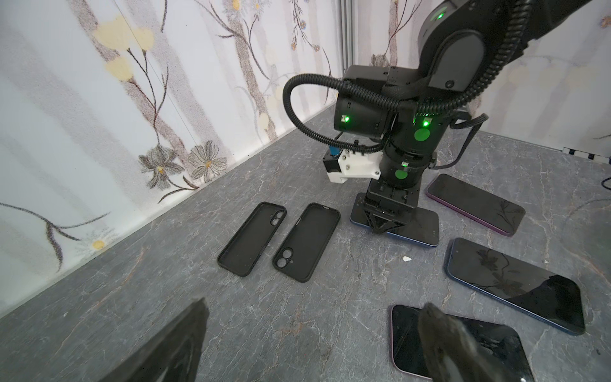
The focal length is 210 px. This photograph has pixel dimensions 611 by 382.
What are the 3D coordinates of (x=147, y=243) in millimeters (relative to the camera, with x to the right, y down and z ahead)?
(-354, 109, 455)

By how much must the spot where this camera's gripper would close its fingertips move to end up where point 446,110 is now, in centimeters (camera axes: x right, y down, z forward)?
(12.4, -11.8, 10.2)

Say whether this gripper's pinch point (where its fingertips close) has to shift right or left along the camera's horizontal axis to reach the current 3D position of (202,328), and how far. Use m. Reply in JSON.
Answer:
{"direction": "left", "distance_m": 0.047}

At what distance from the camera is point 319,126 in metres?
0.687

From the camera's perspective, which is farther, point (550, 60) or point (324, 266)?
point (550, 60)

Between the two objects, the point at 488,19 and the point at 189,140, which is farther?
the point at 189,140

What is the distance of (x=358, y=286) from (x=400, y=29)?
69.0 cm

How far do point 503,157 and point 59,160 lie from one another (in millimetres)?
903

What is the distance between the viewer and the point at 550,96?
1.628 ft

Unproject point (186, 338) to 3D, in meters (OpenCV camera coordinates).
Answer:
(-0.047, 0.053, 0.080)

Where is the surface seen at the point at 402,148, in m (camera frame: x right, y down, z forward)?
(0.105, -0.043, 0.248)

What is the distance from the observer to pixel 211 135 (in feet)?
1.889

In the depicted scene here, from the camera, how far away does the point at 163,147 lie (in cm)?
50.9

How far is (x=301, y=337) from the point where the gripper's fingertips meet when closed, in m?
0.246

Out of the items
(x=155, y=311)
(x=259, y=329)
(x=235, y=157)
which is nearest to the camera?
(x=259, y=329)

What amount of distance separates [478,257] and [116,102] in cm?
70.3

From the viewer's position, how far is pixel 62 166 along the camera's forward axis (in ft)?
1.326

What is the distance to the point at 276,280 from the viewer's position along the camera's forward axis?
35.5 centimetres

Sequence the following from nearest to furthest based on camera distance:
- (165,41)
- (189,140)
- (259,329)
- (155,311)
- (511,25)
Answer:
(511,25) < (259,329) < (155,311) < (165,41) < (189,140)

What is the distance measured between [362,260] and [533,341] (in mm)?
216

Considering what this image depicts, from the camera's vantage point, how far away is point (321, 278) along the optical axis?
0.347 meters

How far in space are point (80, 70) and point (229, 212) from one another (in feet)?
1.146

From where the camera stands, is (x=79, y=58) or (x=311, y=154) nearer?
(x=79, y=58)

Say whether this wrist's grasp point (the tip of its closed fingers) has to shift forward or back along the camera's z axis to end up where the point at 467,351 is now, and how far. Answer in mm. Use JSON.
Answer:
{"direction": "back", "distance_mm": 28}

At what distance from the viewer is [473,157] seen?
19.31 inches

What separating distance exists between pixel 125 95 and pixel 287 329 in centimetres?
51.7

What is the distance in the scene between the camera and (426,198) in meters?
0.430
